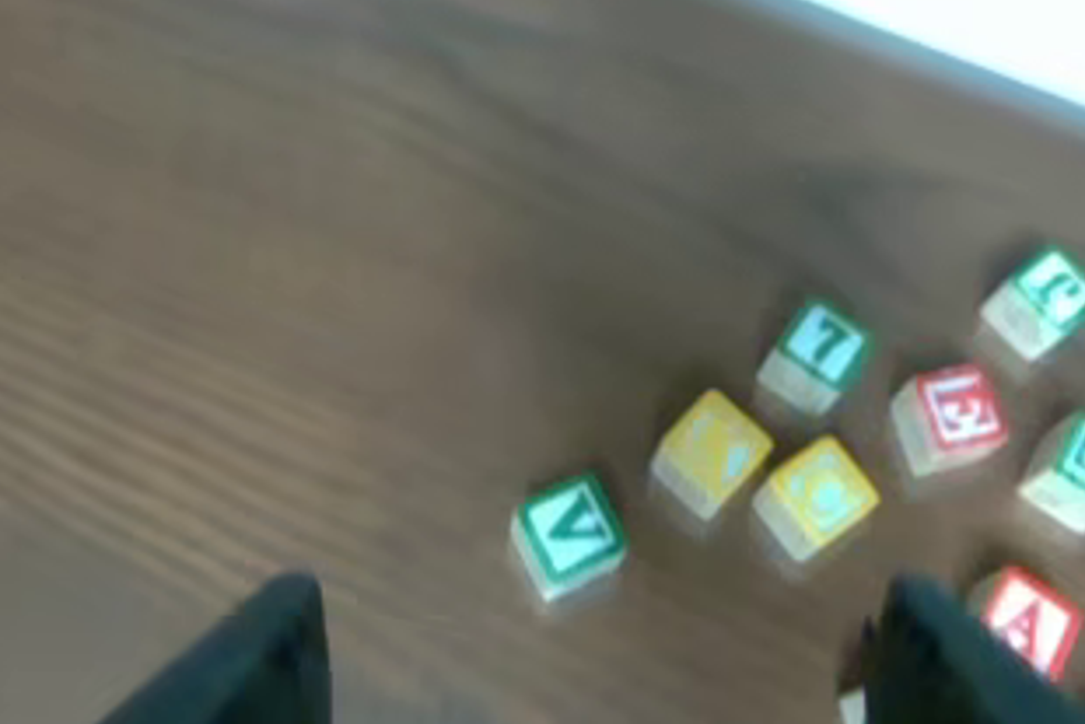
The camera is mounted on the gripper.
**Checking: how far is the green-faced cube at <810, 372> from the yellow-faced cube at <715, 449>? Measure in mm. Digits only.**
48

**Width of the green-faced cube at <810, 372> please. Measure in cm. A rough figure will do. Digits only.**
3

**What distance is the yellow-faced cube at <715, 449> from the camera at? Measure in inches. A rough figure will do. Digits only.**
16

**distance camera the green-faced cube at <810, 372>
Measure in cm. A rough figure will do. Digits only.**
42

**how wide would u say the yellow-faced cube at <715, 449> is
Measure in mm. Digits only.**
37

